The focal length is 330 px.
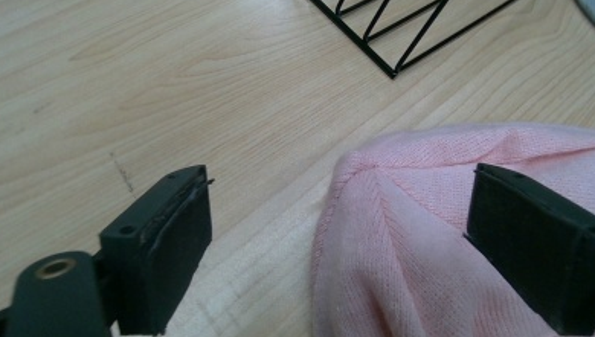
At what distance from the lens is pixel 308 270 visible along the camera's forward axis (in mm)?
168

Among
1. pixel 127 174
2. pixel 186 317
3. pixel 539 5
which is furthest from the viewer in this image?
pixel 539 5

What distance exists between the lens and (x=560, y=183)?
14.5cm

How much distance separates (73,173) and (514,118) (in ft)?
0.880

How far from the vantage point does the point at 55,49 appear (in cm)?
22.1

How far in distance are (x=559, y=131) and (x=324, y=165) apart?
11.8 cm

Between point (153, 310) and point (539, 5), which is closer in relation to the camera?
point (153, 310)

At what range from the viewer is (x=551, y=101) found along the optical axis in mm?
215

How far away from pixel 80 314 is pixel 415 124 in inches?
7.65

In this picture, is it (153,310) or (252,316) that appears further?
(252,316)

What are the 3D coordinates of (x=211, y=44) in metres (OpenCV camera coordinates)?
(-0.059, -0.085, 0.226)

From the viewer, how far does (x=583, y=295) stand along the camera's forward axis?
0.208ft

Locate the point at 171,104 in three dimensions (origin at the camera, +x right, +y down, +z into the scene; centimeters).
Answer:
(-7.8, -4.0, 20.6)

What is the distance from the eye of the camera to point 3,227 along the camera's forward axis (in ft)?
0.567

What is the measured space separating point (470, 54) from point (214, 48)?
0.179 metres

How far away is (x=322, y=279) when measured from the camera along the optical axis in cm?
14.4

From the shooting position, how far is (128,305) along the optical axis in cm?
6.7

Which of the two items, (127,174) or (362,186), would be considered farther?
(127,174)

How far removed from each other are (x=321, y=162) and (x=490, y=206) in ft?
0.375

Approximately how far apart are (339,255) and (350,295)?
0.015 metres

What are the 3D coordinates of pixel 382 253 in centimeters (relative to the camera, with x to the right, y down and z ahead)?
(3.1, 3.1, 12.0)

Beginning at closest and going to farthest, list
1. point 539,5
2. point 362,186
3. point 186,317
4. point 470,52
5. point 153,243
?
point 153,243, point 362,186, point 186,317, point 470,52, point 539,5

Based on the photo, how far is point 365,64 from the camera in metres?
0.223
